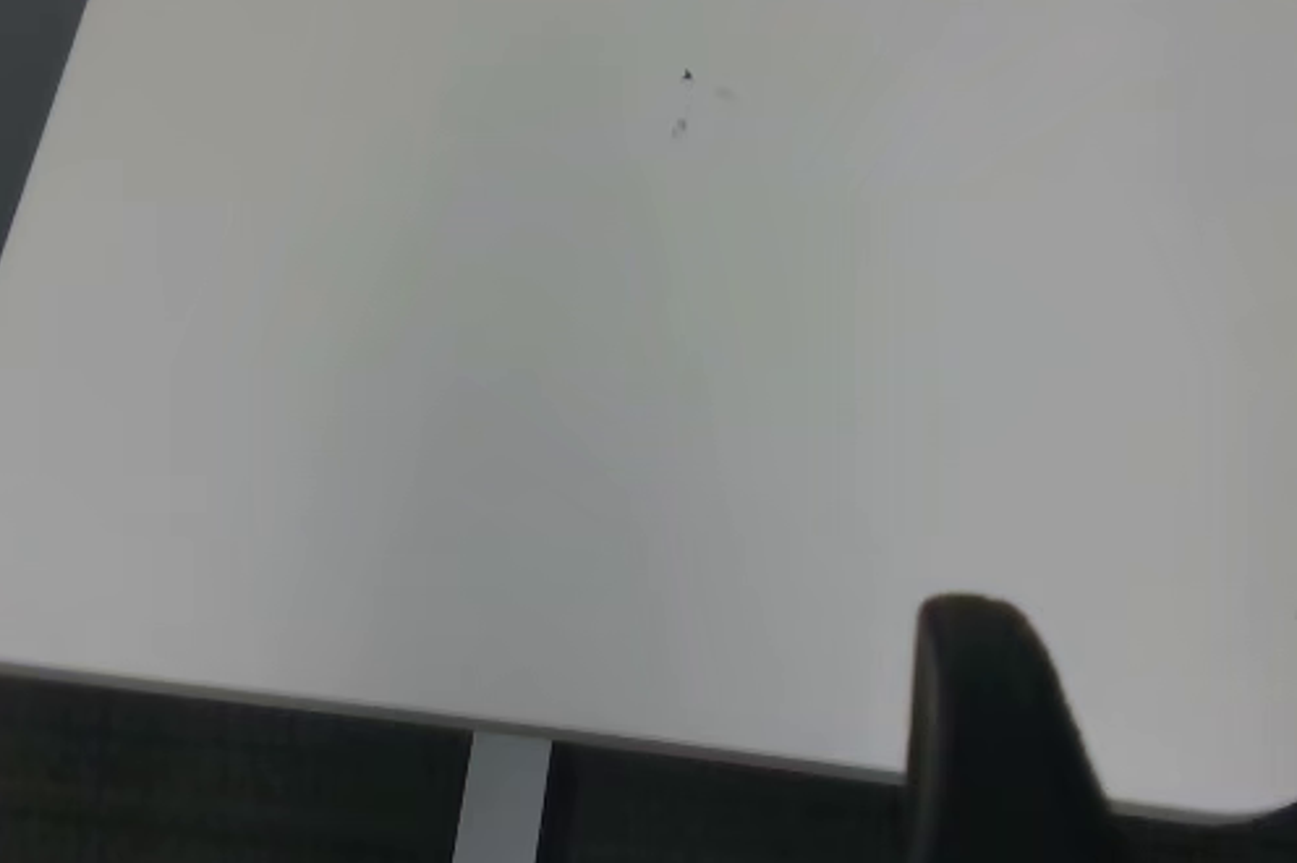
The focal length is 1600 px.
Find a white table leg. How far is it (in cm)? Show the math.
Pixel: (495, 861)
Edge pixels: (456, 841), (534, 852)
Size in the image = sqrt((534 - 456)^2 + (852 - 841)^2) = 79 px
Real size ≈ 6.6 cm
Depth = focal length * real size / size in the image = 1600 * 6.6 / 79 = 133.7 cm
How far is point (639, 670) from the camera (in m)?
0.479
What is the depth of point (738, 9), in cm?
58.6
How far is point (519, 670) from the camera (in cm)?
48.0
